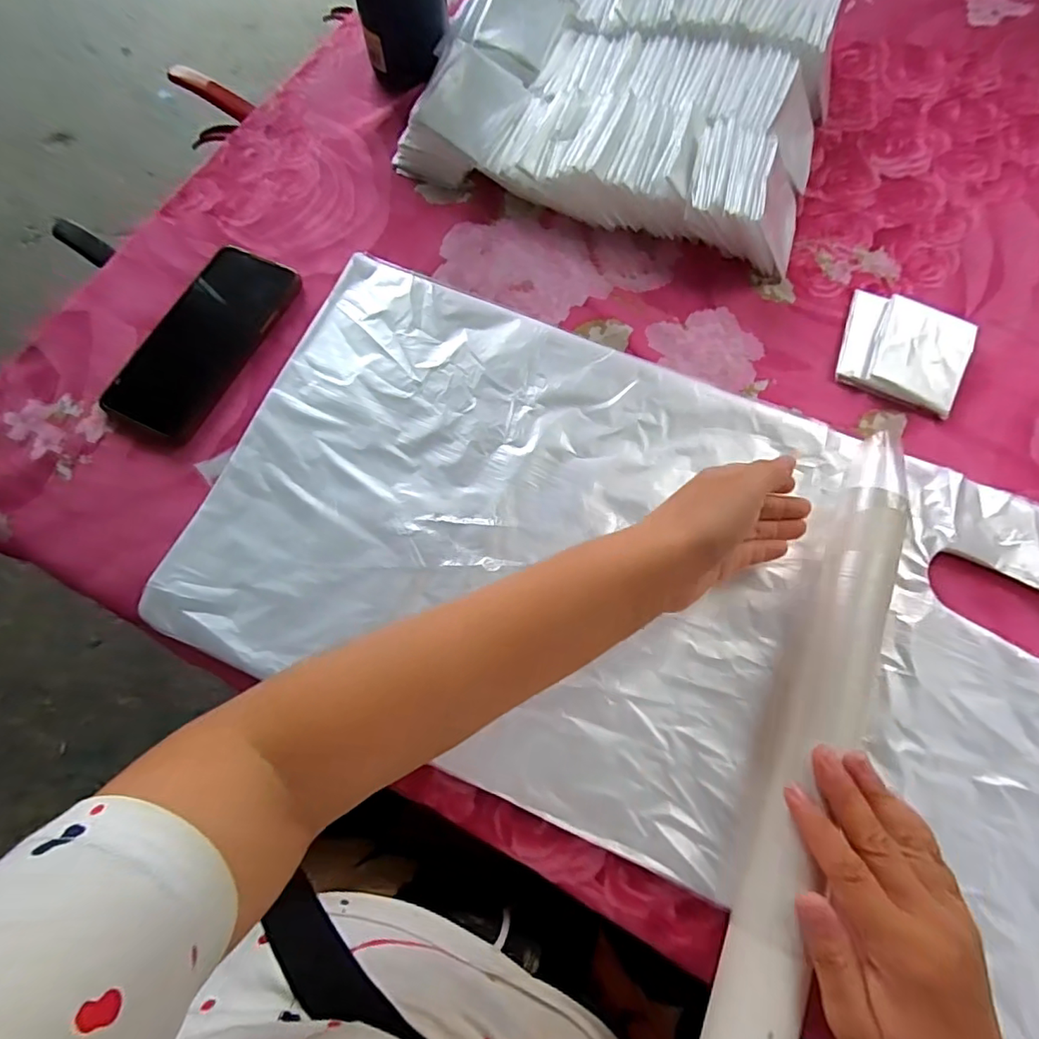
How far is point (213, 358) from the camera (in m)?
0.408
